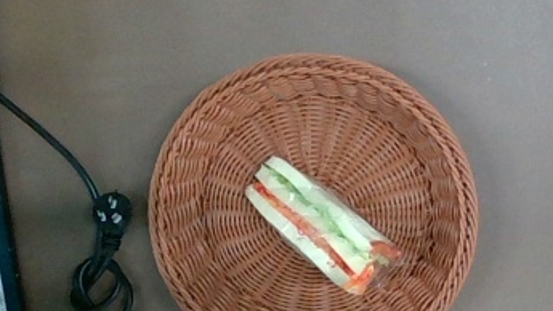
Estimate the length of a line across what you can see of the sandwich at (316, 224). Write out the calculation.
Real size ≈ 5.1 cm
Edge pixels: (296, 248), (337, 201)
Apparent size = √((337 - 296)² + (248 - 201)²) = 62 px
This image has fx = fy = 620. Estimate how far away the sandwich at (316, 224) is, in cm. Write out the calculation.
Depth = focal length × real size / apparent size = 620 × 5.1 / 62 = 51.0 cm
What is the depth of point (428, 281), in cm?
58.6
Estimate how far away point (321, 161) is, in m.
0.580
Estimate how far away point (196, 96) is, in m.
0.583
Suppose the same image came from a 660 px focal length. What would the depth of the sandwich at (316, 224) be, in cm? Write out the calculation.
Depth = focal length × real size / apparent size = 660 × 5.1 / 62 = 54.3 cm
